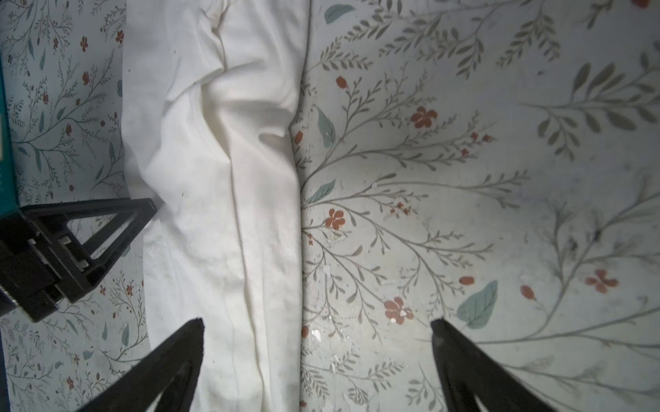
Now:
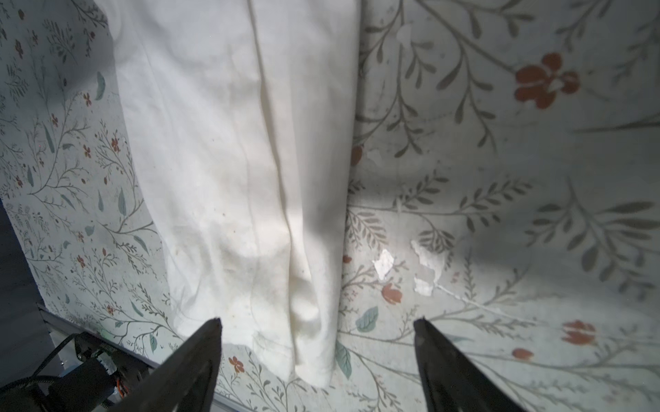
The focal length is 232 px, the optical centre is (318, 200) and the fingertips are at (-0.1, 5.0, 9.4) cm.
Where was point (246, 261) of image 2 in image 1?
[228, 403]
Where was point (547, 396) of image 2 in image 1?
out of view
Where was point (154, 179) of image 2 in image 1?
[160, 328]
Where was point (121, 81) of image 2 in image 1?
[145, 256]
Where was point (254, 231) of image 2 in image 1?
[236, 379]
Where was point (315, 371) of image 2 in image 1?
out of view
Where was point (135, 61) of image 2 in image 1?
[158, 246]
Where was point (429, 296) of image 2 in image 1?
out of view
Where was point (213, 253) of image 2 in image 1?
[203, 394]
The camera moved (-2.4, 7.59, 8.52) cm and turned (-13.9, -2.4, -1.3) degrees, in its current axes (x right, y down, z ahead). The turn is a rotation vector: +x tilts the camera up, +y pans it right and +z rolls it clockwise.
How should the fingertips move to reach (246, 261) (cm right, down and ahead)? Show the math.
Same point in image 1: (228, 403)
Lens distortion: small, but non-square pixels can throw off triangulation
Depth by eye: about 16.9 cm
Right of the camera: about -5.3 cm
Down from the camera: about 4.1 cm
From the fingertips = (right, down, depth) - fingertips = (-5.3, 4.1, 16.9) - (-0.1, 5.0, 9.4) = (-5.2, -0.9, 7.5) cm
Between the fingers? no
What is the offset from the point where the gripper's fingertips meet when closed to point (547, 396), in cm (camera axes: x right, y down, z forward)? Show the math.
Same point in image 1: out of view, so can't triangulate
Depth by eye: about 11.6 cm
Right of the camera: about 11.5 cm
Down from the camera: about 9.2 cm
From the fingertips = (right, down, depth) - fingertips = (11.5, 9.2, 11.6) - (-0.1, 5.0, 9.4) = (11.6, 4.2, 2.2) cm
Between the fingers? no
